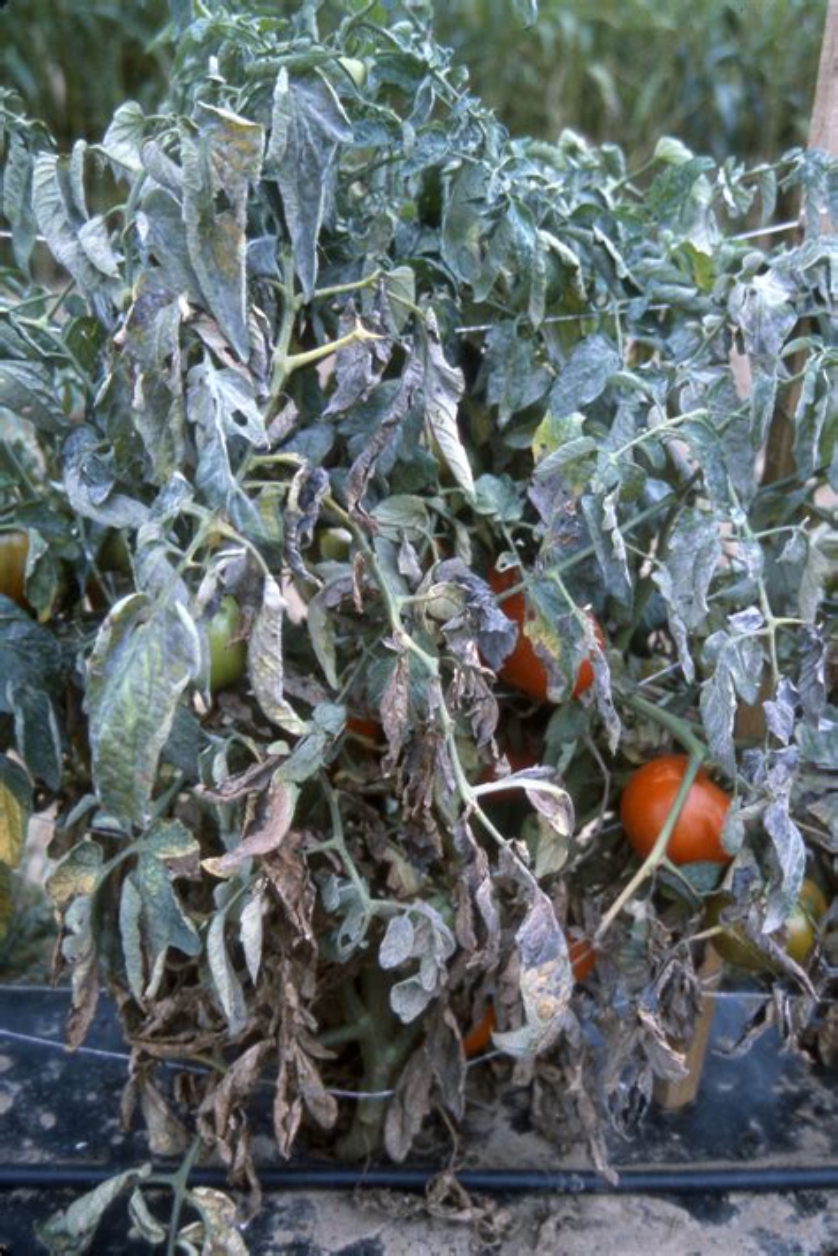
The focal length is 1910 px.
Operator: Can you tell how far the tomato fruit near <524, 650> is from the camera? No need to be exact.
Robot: About 1.10 m.
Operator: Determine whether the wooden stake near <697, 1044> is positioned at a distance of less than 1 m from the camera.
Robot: No.
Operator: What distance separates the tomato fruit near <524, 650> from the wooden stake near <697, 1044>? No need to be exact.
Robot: About 0.36 m.
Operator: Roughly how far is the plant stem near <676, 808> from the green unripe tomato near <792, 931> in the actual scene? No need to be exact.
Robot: About 0.15 m.
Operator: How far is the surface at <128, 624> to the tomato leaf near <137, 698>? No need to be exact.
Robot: About 0.04 m.
